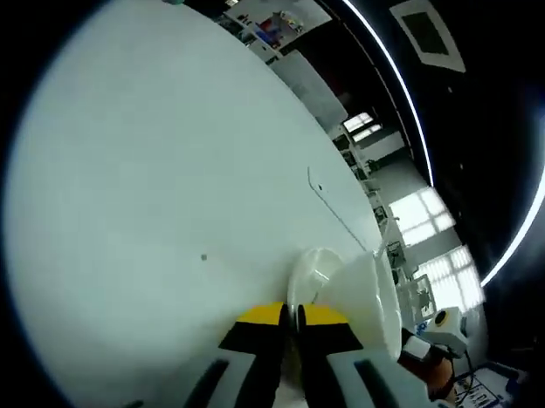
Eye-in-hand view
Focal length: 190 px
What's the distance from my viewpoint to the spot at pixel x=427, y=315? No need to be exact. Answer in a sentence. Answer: The camera's distance to the spot at pixel x=427, y=315 comes out to 99 centimetres.
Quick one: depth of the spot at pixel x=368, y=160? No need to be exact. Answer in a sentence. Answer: Relative to the camera, the spot at pixel x=368, y=160 sits at a depth of 424 centimetres.
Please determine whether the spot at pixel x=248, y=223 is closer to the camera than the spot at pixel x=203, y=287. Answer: No
